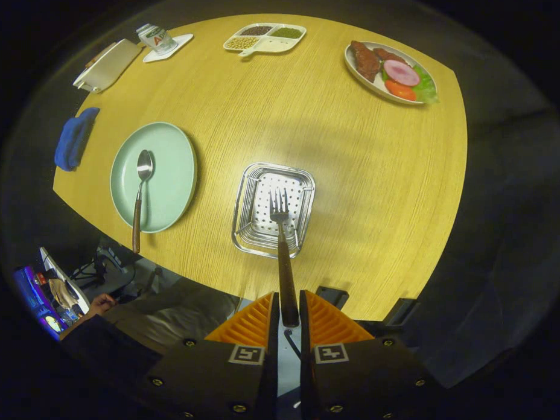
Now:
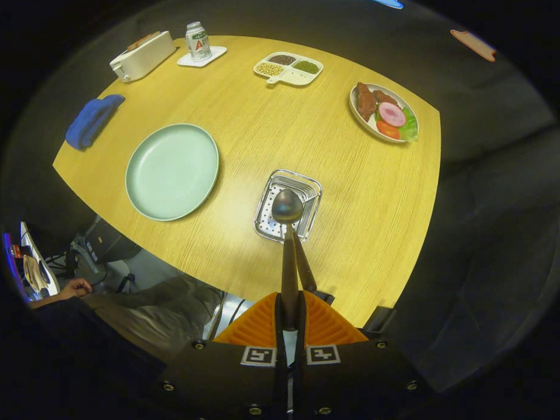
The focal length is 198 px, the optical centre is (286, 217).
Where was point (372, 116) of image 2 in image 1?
[378, 76]
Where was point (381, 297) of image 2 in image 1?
[403, 288]
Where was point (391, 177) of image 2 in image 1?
[411, 147]
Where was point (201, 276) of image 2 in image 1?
[204, 281]
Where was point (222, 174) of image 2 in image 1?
[204, 169]
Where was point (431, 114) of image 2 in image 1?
[446, 73]
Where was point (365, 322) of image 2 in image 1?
[386, 316]
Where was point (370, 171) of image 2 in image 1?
[383, 141]
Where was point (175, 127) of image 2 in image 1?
[146, 129]
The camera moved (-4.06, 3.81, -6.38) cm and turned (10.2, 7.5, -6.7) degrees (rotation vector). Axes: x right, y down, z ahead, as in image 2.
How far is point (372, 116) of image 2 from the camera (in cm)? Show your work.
In image 1: (378, 76)
Lens distortion: too large to triangulate
Estimated depth ≈ 37.9 cm
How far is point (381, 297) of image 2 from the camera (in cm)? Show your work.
In image 1: (403, 288)
Lens distortion: too large to triangulate
Estimated depth ≈ 36.0 cm
